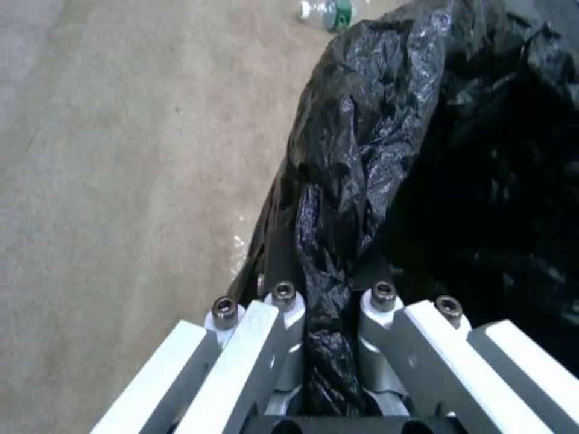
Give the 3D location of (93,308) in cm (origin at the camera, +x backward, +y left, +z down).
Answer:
(-38.4, 25.7, 8.6)

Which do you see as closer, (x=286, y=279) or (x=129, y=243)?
(x=286, y=279)

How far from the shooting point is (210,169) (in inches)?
20.70

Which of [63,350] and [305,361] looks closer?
[305,361]

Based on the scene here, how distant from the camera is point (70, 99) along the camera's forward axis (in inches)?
18.59

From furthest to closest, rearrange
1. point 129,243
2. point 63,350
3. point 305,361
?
point 129,243
point 63,350
point 305,361

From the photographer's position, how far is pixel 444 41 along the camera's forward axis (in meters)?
0.130

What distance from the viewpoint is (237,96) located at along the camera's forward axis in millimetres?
614

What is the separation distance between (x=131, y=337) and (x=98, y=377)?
4.9cm

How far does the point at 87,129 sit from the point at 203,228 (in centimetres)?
21.8

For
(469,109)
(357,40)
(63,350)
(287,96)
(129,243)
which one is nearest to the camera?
(357,40)

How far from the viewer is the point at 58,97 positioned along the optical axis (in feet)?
1.528

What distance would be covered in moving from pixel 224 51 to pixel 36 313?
0.492m

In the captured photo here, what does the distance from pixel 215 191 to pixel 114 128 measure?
18.0 centimetres

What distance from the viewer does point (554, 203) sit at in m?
0.177

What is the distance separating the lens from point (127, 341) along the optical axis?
0.384 m

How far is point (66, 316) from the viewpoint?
1.211ft

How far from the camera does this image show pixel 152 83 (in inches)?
21.48

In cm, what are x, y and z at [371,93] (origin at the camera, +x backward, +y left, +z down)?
(-11.6, -3.2, -3.8)

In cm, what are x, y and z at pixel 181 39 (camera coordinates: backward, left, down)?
(-61.1, 22.7, -28.4)

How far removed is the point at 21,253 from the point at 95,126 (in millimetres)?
178

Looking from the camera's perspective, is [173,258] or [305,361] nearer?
[305,361]

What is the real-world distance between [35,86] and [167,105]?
192mm
